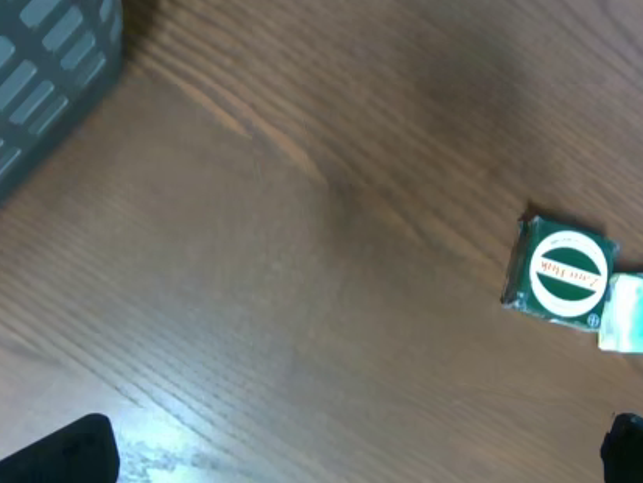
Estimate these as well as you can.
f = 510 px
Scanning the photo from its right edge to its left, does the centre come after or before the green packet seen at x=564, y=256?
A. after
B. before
A. after
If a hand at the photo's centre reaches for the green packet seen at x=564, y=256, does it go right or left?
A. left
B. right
B. right
